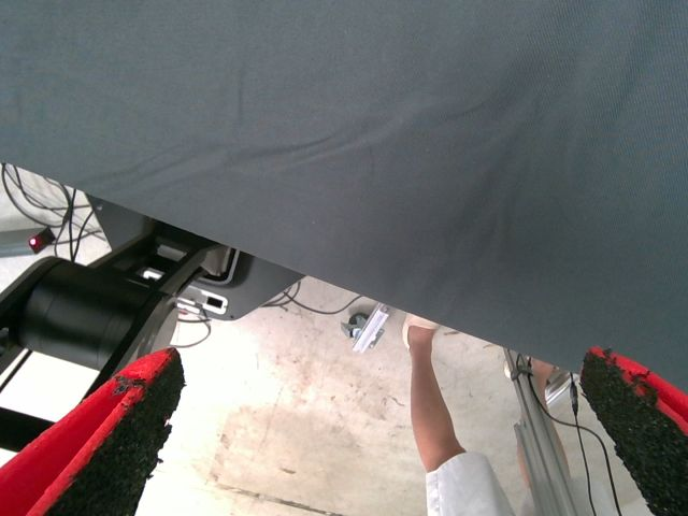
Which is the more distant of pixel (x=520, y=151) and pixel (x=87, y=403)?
pixel (x=520, y=151)
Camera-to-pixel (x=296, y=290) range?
approximately 56.9 inches
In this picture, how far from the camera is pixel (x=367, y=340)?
approximately 58.7 inches
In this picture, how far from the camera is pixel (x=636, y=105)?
approximately 7.9 inches
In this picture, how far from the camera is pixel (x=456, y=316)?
approximately 11.3 inches
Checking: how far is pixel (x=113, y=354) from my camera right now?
approximately 18.4 inches
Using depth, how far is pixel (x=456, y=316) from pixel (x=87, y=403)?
approximately 9.7 inches
